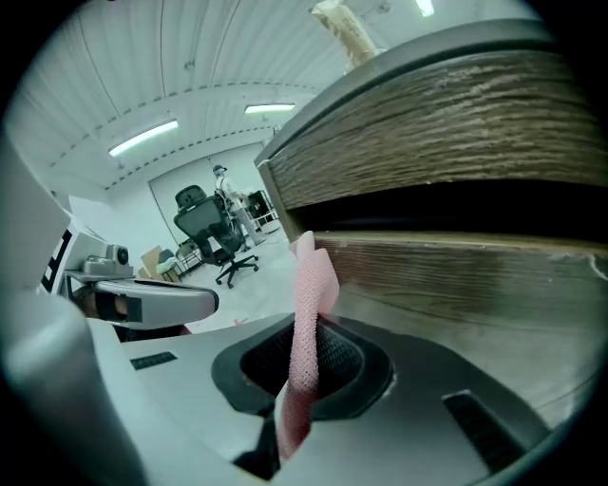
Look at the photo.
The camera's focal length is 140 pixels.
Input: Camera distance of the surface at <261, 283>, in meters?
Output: 1.398 m.
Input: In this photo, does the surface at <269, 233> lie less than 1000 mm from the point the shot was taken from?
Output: No.
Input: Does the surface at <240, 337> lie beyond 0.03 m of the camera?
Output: Yes.
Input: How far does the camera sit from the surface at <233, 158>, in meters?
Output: 3.509 m.
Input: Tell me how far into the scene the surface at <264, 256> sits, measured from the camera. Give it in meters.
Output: 2.022 m.
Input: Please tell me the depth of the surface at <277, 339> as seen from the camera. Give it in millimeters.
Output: 70 mm.
